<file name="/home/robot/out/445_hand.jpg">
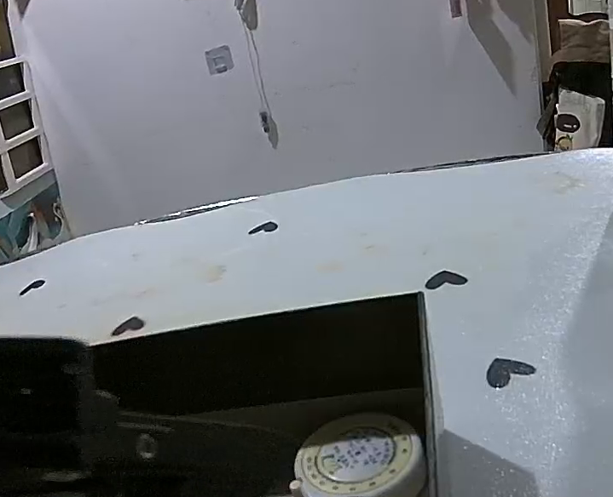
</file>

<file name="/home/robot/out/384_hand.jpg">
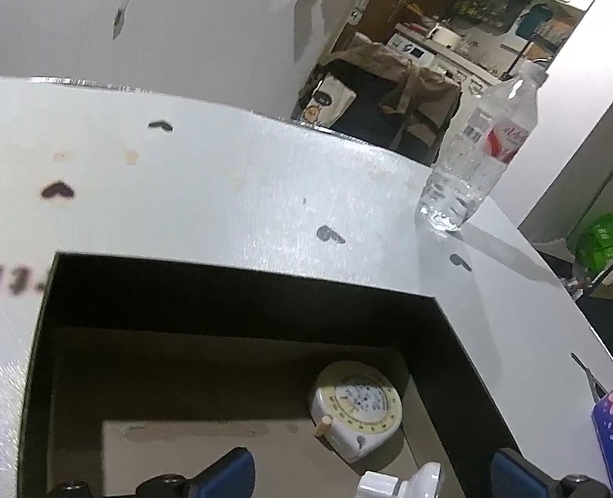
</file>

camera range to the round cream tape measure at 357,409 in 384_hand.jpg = 0.2 m
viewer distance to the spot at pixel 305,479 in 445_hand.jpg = 0.2 m
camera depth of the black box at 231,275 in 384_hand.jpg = 0.2 m
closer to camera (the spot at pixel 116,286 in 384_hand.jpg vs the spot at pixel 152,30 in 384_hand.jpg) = the spot at pixel 116,286 in 384_hand.jpg
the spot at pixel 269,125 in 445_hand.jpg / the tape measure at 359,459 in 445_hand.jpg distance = 1.2 m
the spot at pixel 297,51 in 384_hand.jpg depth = 1.2 m
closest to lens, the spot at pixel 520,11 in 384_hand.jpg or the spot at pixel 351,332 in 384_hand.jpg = the spot at pixel 351,332 in 384_hand.jpg
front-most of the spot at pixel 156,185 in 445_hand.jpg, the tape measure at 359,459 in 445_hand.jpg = the tape measure at 359,459 in 445_hand.jpg
